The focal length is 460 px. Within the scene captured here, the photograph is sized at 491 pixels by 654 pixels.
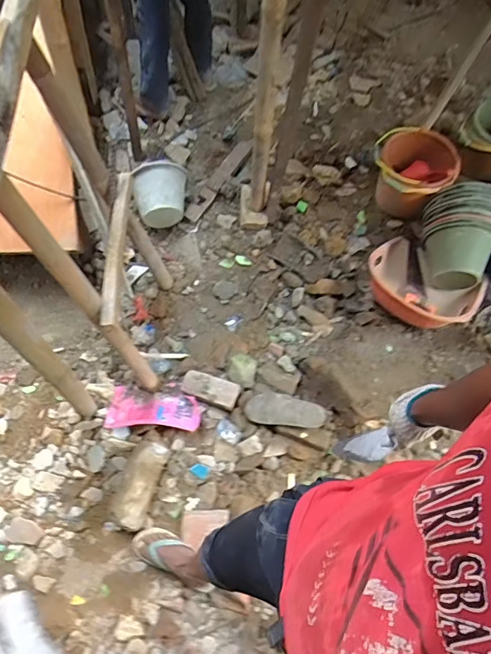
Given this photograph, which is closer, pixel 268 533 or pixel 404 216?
pixel 268 533

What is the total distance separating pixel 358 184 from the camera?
2.30m

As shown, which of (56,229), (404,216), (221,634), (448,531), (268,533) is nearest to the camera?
(448,531)

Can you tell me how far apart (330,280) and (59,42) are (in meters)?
1.23

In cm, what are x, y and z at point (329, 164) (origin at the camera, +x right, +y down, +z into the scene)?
(39.4, -76.5, 237.3)

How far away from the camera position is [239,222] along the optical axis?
2.14m

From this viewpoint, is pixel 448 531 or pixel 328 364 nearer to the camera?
pixel 448 531

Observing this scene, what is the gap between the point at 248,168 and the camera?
2.25 m

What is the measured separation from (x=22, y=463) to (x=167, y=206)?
3.875 feet

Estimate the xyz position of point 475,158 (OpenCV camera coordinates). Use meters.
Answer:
(1.024, -0.739, 2.270)

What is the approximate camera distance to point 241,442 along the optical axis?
1592mm

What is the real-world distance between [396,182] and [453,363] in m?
0.75

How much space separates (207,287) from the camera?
1.94 m

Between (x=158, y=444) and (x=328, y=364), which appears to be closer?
(x=158, y=444)

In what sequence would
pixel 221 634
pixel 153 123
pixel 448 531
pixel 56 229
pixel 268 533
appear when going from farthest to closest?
pixel 153 123 > pixel 56 229 > pixel 221 634 > pixel 268 533 > pixel 448 531

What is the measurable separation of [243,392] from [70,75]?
1152 millimetres

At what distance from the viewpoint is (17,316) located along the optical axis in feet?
3.30

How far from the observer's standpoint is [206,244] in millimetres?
2051

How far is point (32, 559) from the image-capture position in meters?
1.32

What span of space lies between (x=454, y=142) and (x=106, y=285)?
70.92 inches

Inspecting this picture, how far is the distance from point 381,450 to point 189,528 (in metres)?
0.78

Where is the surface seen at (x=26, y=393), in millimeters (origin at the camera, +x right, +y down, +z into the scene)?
(-838, 257, 1664)

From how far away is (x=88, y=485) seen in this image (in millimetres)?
1451
